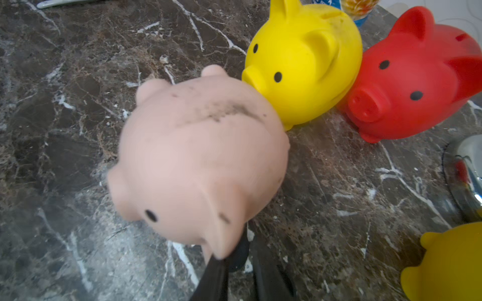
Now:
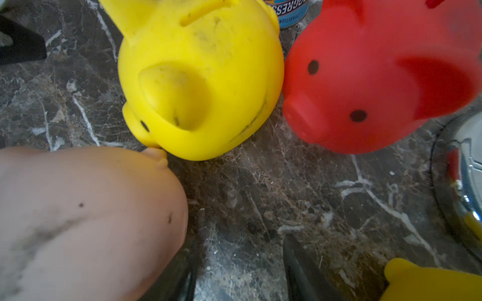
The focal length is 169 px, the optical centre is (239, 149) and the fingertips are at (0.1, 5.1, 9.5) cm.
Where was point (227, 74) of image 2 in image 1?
[345, 51]
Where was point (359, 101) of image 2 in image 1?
[418, 85]
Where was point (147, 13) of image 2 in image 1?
[299, 7]
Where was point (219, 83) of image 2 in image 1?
[341, 54]
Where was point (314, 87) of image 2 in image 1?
[383, 77]
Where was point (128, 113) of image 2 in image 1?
[253, 71]
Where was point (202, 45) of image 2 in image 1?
[334, 30]
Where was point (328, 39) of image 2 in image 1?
[397, 48]
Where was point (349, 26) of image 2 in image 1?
[412, 42]
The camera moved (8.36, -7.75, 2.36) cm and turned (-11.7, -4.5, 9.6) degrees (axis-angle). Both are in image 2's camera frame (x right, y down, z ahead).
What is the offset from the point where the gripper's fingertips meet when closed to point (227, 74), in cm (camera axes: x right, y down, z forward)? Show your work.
In image 1: (345, 51)
Lens distortion: small
Without the rotation = (345, 51) rotated by (11.7, 4.5, -9.6) degrees = (360, -33)
Disparity in x = 360 - 227 = 133 px
Pixels from centre = 360 - 239 = 121 px
Depth = (focal length · move right - pixels from centre · move ahead) / disparity = (169 · 8.36 - 121 · 2.36) / 133 = (1412.84 - 285.56) / 133 = 1127.28 / 133 = 8.5 cm
Right of the camera ≈ -0.6 cm
Down from the camera ≈ -3.5 cm
Offset = (right, down, depth) - fingertips = (-0.6, -3.5, 8.5) - (0.1, 5.1, 9.5) = (-0.7, -8.6, -1.0) cm
Between the fingers? no
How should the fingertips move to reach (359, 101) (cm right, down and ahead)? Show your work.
In image 1: (418, 85)
Lens distortion: small
Without the rotation = (418, 85) rotated by (11.7, 4.5, -9.6) degrees = (457, -7)
Disparity in y = -7 - 101 = -108 px
Pixels from centre = -7 - 149 = -156 px
Depth = (focal length · move down - pixels from centre · move ahead) / disparity = (169 · (-7.75) - (-156) · 2.36) / (-108) = (-1309.75 - (-368.16)) / (-108) = -941.59 / (-108) = 8.7 cm
Right of the camera ≈ 6.2 cm
Down from the camera ≈ -2.3 cm
Offset = (right, down, depth) - fingertips = (6.2, -2.3, 8.7) - (0.1, 5.1, 9.5) = (6.1, -7.4, -0.8) cm
Between the fingers? no
